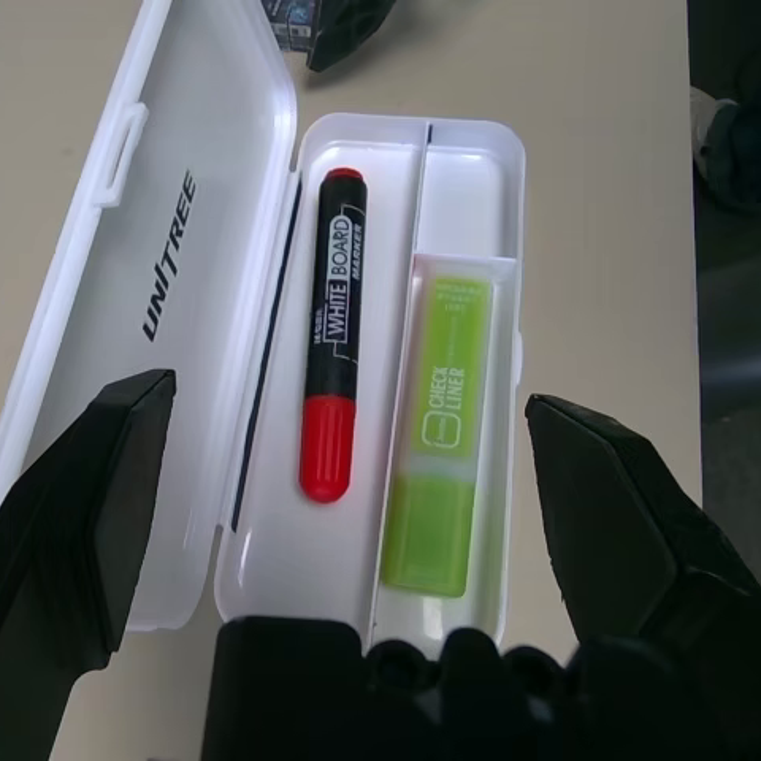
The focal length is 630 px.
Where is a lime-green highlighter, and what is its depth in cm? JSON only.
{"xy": [430, 511], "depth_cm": 19.1}
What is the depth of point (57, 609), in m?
0.079
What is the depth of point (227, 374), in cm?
21.1
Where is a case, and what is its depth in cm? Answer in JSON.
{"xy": [179, 270], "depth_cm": 18.7}
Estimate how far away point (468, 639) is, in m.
0.062
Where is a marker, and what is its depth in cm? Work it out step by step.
Position in the image: (332, 368)
Edges: (309, 333), (358, 336)
Size in pixels = sqrt((358 - 309)**2 + (336 - 333)**2) = 49 px
Real size ~ 1.7 cm
Depth = focal length * real size / size in pixels = 630 * 1.7 / 49 = 21.9 cm
